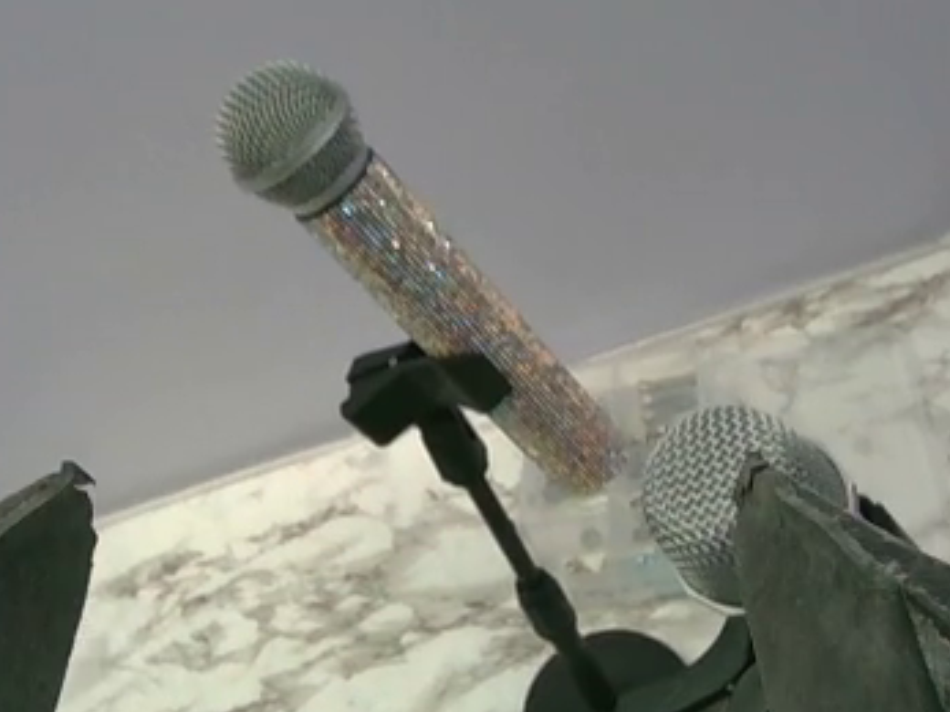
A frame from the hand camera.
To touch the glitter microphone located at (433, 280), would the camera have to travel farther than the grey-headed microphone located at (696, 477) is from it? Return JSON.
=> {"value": "yes"}
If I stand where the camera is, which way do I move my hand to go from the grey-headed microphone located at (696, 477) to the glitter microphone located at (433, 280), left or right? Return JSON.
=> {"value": "left"}
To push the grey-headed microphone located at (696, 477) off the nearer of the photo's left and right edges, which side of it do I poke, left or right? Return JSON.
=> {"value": "left"}
